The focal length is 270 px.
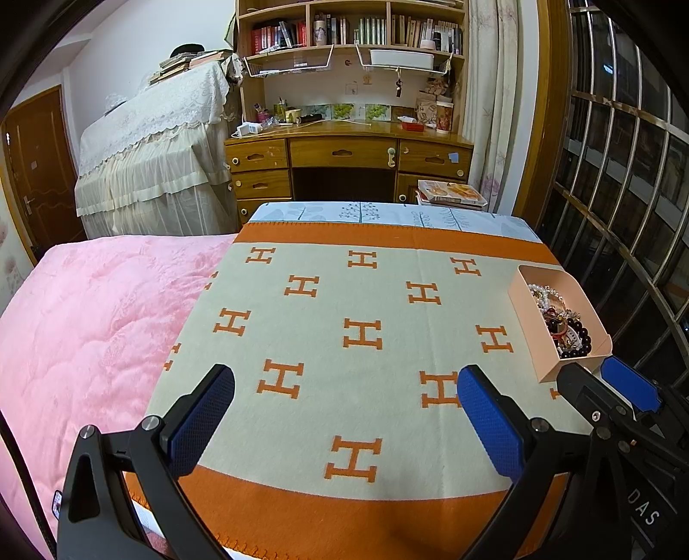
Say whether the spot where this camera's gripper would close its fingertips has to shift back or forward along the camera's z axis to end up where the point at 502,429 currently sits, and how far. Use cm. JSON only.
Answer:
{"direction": "back", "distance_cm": 6.3}

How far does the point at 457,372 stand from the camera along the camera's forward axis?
0.892ft

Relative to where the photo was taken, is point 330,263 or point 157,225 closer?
point 330,263

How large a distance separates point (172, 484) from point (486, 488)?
26.1cm

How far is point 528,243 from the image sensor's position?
468 millimetres

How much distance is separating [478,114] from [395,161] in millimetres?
456

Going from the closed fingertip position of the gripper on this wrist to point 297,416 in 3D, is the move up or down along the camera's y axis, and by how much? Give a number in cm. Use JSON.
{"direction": "down", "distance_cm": 9.1}

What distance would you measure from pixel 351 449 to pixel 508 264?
1.332ft

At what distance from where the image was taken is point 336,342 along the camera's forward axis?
1.018 ft

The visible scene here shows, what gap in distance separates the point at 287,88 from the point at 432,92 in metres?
0.88

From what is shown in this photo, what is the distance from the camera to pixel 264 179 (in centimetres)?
120.7

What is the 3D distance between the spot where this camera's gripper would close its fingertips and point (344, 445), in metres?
0.14

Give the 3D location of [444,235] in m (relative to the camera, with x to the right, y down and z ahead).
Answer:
(0.198, -0.109, 0.480)

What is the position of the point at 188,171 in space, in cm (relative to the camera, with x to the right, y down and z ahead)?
(-79.3, -61.6, 109.2)

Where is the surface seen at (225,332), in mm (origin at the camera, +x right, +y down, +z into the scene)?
(-154, 54, 322)

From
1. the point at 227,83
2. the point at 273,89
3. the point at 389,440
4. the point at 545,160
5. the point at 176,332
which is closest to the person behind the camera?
the point at 389,440

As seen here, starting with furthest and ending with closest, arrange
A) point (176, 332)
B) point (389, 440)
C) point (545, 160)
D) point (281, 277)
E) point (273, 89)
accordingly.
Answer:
1. point (273, 89)
2. point (545, 160)
3. point (176, 332)
4. point (281, 277)
5. point (389, 440)

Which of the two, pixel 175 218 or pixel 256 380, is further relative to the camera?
pixel 175 218

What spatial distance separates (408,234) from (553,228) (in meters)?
0.75

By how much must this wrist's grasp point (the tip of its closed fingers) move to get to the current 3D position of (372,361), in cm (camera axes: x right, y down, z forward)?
(3.3, 4.4, 15.9)

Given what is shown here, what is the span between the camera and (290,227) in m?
0.51

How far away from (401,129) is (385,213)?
33.52 inches

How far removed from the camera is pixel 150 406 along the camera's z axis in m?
0.24

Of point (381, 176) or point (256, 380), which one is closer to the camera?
point (256, 380)

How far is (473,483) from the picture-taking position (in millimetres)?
179

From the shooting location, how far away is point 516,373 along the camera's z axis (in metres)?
0.26

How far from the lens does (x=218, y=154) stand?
1.16 m
